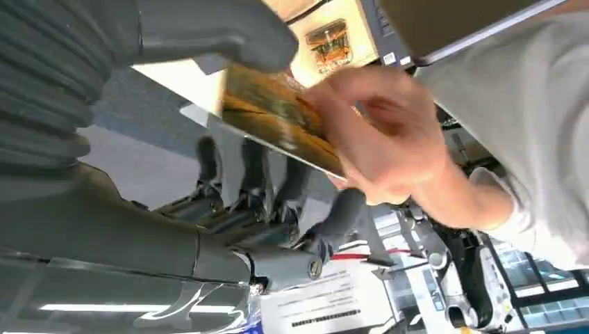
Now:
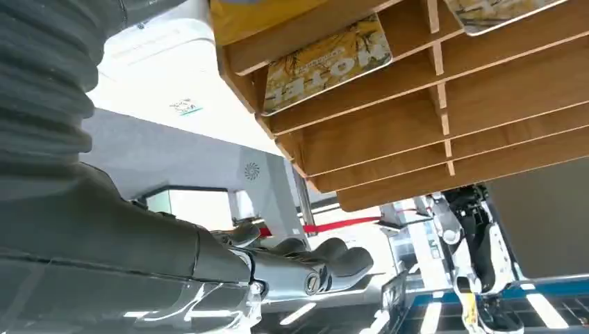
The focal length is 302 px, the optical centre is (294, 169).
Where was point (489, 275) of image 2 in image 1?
[485, 305]
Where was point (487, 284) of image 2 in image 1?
[484, 316]
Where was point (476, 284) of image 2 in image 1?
[470, 316]
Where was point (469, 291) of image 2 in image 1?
[463, 324]
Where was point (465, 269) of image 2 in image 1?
[457, 298]
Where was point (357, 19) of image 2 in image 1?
out of view
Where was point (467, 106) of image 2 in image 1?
out of view
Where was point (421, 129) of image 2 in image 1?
out of view
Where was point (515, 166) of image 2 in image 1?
out of view
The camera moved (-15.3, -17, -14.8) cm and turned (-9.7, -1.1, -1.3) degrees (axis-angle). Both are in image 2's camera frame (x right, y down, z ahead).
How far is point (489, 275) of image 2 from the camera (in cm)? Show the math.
In image 1: (485, 305)
Lens distortion: small
Corrected for the turn = (485, 305) rotated by (9.7, 1.1, 1.3) degrees = (479, 253)
Shift in y = 253 - 275 = -22 px
Pixels from centre = 253 - 169 = 84 px
Depth = (focal length · move down - pixels from centre · move ahead) / shift = (302 · (-17) - 84 · (-14.8)) / (-22) = (-5134 - (-1243.2)) / (-22) = -3890.8 / (-22) = 176.9 cm
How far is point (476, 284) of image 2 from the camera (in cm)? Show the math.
In image 1: (470, 316)
Lens distortion: small
Corrected for the turn = (470, 316) rotated by (9.7, 1.1, 1.3) degrees = (463, 262)
Shift in y = 262 - 284 = -22 px
Pixels from centre = 262 - 169 = 93 px
Depth = (focal length · move down - pixels from centre · move ahead) / shift = (302 · (-17) - 93 · (-14.8)) / (-22) = (-5134 - (-1376.4)) / (-22) = -3757.6 / (-22) = 170.8 cm
